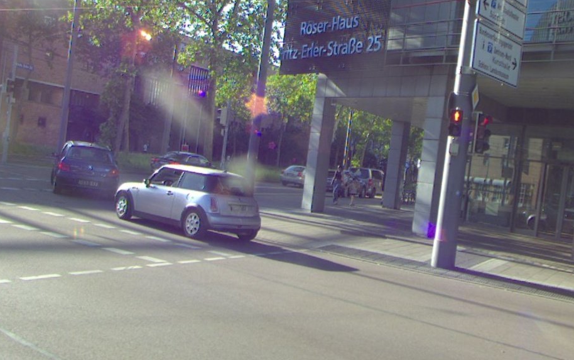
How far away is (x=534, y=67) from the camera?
621 inches

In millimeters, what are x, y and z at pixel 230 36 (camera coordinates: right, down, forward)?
(-3698, -9135, 41371)

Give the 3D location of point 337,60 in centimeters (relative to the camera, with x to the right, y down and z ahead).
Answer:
(158, -356, 1907)

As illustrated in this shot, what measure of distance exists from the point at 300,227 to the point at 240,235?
4.22m

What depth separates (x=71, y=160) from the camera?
17438 mm

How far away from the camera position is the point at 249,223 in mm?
12785

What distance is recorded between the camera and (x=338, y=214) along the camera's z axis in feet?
71.1

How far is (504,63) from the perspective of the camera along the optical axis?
13.2 meters

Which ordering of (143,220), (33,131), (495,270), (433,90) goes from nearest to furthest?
(495,270) → (143,220) → (433,90) → (33,131)

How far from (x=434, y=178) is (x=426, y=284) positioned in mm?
7067

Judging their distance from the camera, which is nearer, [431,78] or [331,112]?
[431,78]

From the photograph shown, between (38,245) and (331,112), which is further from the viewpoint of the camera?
(331,112)

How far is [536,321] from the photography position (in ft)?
27.6

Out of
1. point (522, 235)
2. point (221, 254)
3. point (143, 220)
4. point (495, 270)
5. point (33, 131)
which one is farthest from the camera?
point (33, 131)

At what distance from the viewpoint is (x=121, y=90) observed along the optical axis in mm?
31489

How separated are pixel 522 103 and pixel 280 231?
982 cm

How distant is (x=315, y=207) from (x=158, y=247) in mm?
11464

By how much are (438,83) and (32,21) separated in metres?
31.1

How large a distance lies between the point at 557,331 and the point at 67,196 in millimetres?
13949

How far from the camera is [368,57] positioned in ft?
58.9

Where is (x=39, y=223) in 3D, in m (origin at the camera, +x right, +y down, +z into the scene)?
(-4.58, 0.77, 11.73)

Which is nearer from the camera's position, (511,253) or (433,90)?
(511,253)

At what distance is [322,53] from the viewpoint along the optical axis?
64.1ft
